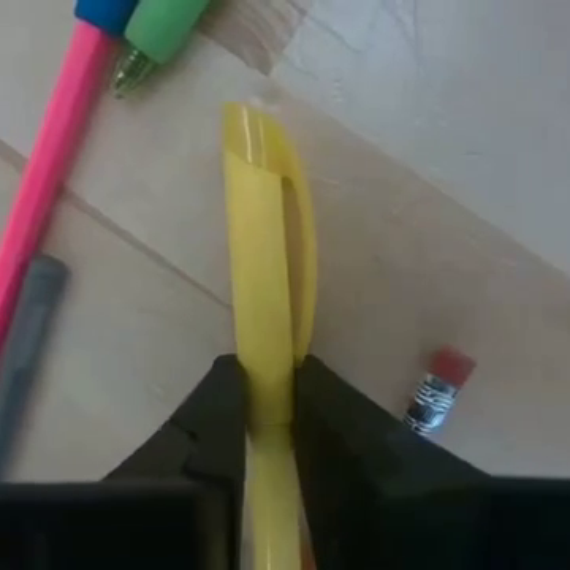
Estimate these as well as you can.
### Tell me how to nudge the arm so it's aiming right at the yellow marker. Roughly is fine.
1 millimeter to the right, 16 millimeters up

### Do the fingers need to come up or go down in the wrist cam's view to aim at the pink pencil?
up

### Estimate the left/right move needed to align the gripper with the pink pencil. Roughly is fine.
36 millimeters to the left

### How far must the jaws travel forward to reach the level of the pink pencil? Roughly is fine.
approx. 20 millimeters

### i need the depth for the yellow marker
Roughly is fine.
approx. 98 millimeters

